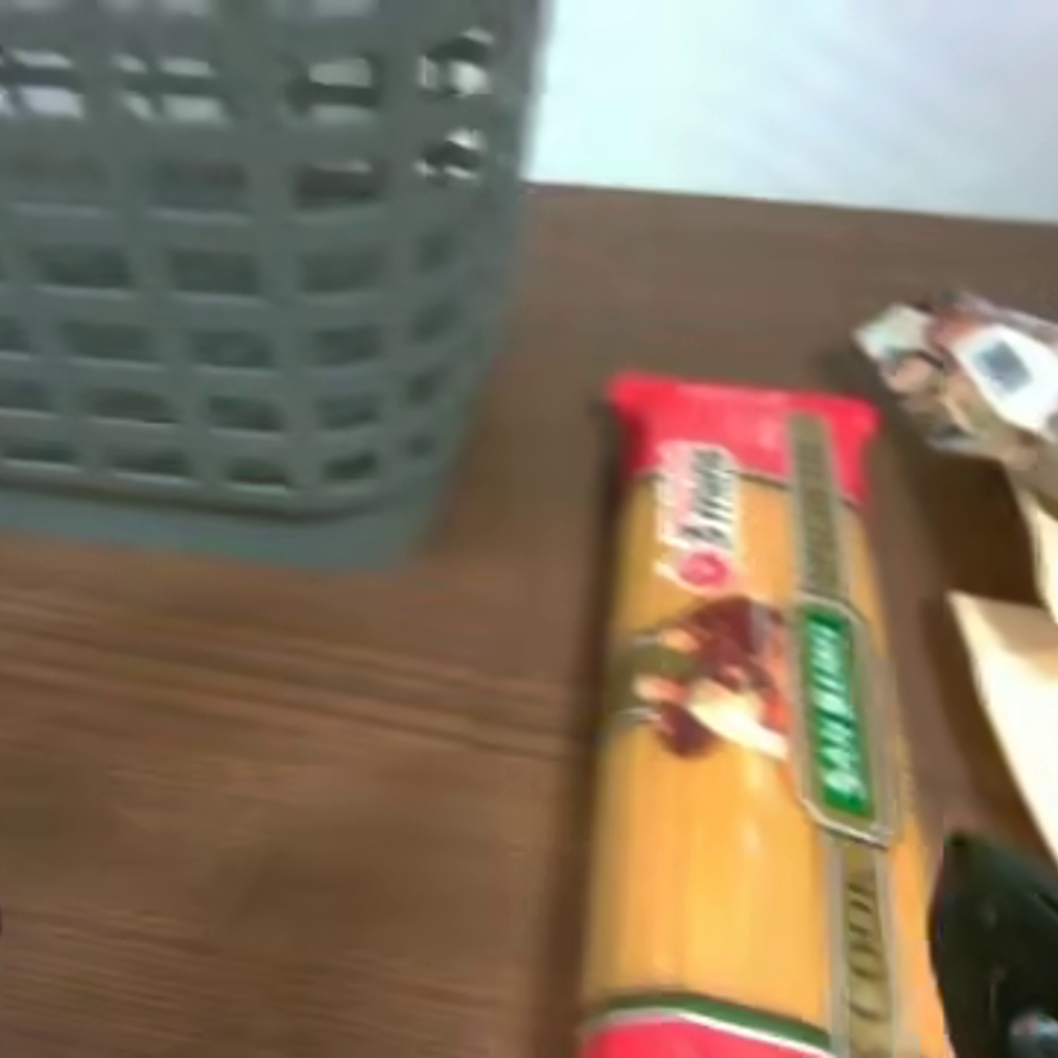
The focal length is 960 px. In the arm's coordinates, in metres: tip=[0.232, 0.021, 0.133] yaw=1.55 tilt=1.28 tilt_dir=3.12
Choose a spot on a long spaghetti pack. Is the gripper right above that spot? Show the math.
Long spaghetti pack: pixel (742, 739)
Where the gripper would land: below the picture
Offset right in the picture ≈ 0.072 m
Offset up in the picture ≈ 0.100 m
Picture right, in the arm's axes = (cos(yaw), sin(yaw)) = (cos(1.55), sin(1.55)) = (0.021, 1.000)
Picture up, in the arm's axes = (-sin(yaw), cos(yaw)) = (-1.000, 0.021)
Move = offset right · picture right + offset up · picture up = 0.072 · (0.021, 1.000) + 0.100 · (-1.000, 0.021) = (-0.098, 0.074) m
Target = tip + move = (0.232, 0.021) + (-0.098, 0.074) = (0.134, 0.095) m
Length of the move = √((-0.098)² + 0.074²) = 0.123 m
Lined up (within 0.02 m)? 0.123 ≥ 0.02, so no
